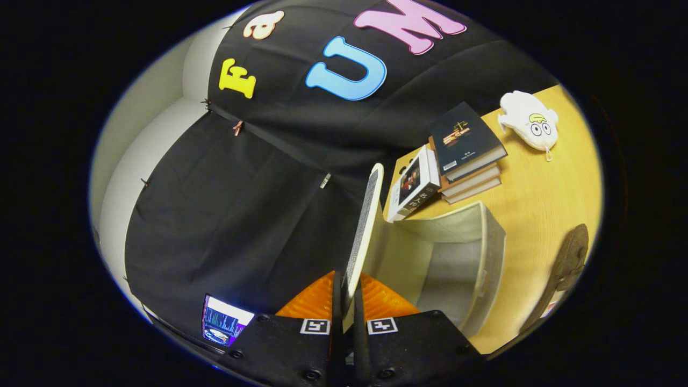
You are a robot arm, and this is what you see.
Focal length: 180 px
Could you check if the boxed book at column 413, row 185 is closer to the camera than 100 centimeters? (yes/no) yes
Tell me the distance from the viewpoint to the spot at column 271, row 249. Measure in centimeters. 85.6 centimeters
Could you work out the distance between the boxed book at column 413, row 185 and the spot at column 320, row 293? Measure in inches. 18.0 inches
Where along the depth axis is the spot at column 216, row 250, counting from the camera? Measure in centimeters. 73.1 centimeters
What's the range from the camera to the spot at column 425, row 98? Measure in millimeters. 535 millimeters
